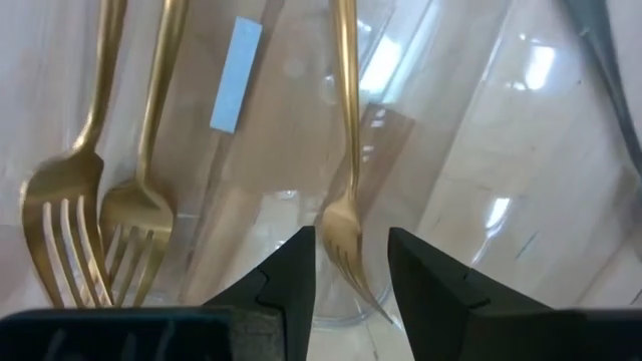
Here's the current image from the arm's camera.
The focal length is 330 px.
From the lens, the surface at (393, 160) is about 141 mm away.
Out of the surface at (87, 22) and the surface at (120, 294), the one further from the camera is the surface at (120, 294).
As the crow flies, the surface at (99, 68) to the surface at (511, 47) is 157 mm.
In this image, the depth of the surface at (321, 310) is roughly 161 mm.
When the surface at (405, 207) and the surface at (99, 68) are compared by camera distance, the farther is the surface at (405, 207).
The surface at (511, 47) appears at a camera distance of 132 mm.
